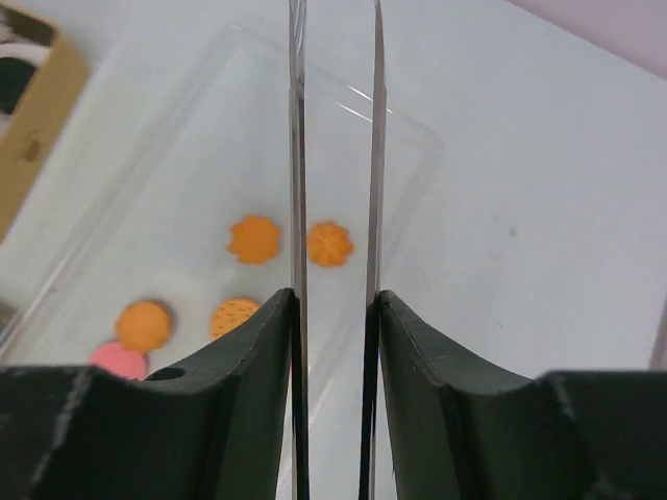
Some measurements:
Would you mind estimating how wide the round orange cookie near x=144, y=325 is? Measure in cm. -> A gripper closing on the round orange cookie near x=144, y=325 needs an opening of about 4.4 centimeters.
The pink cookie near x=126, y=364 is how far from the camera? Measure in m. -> Looking through the camera, the pink cookie near x=126, y=364 is about 0.322 meters away.
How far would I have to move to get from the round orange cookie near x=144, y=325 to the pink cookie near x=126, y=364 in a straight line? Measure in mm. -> Taking depth into account, the round orange cookie near x=144, y=325 and the pink cookie near x=126, y=364 are 34 millimeters apart.
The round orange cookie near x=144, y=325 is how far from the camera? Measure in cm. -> The range from the camera to the round orange cookie near x=144, y=325 is 32.2 centimeters.
